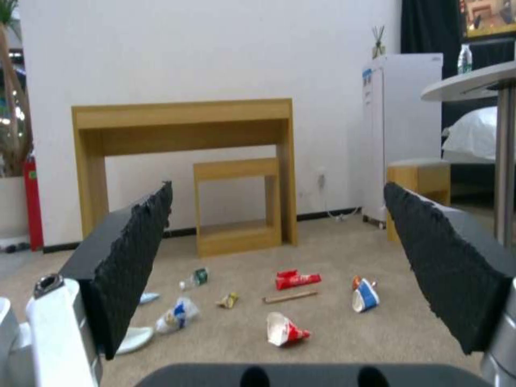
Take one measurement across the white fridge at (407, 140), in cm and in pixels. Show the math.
True span: about 61.6 cm
Edges: (362, 139), (440, 141)
Apparent span = sqrt((440 - 362)^2 + (141 - 139)^2) = 78 px
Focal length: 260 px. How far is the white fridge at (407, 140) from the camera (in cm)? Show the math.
Distance from the camera = focal length * true span / apparent span = 260 * 61.6 / 78 = 205.3 cm
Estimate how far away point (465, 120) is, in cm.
253.7
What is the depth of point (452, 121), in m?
2.803
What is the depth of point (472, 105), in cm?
278.4
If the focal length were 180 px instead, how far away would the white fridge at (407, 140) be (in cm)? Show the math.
Distance from the camera = focal length * true span / apparent span = 180 * 61.6 / 78 = 142.2 cm
